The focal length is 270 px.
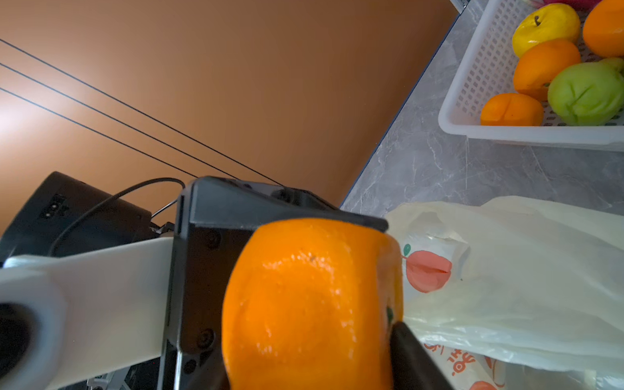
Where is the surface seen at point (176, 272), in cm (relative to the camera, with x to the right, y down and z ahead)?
(-6.6, 3.5, 13.4)

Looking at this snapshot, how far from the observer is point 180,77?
0.556 metres

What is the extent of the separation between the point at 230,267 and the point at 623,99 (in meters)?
0.437

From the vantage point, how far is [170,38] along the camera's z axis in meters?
0.525

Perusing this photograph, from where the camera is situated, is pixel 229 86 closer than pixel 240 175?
Yes

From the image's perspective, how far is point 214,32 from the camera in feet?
1.774

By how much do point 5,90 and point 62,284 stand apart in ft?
2.048

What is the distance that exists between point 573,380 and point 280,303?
1.193 feet

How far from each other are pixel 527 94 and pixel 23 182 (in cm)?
90.2

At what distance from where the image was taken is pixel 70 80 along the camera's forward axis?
508mm

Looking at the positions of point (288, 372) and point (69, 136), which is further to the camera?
point (69, 136)

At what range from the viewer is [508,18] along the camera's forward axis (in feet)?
1.362

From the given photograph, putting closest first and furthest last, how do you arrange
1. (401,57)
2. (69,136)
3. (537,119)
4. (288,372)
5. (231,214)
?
(288,372) → (231,214) → (537,119) → (69,136) → (401,57)

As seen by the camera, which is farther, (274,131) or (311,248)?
(274,131)

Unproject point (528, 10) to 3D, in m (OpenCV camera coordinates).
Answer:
(0.359, -0.285, 0.422)

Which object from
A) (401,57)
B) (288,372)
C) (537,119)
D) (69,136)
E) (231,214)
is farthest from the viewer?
(401,57)

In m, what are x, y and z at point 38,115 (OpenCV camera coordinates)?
(-0.510, -0.138, 0.512)

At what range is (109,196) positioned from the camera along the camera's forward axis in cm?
17.8

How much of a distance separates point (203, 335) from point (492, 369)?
1.096ft

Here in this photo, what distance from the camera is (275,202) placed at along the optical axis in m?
0.108

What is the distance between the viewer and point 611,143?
0.236 meters

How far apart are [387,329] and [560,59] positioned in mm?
444

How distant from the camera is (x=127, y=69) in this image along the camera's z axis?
526 mm
